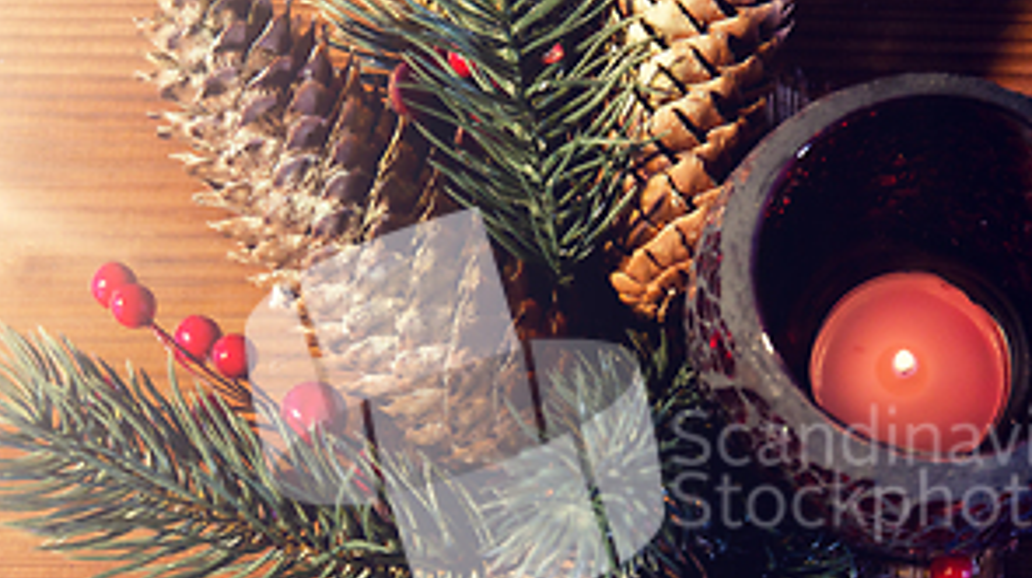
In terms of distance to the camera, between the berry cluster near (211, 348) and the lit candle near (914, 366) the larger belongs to the berry cluster.
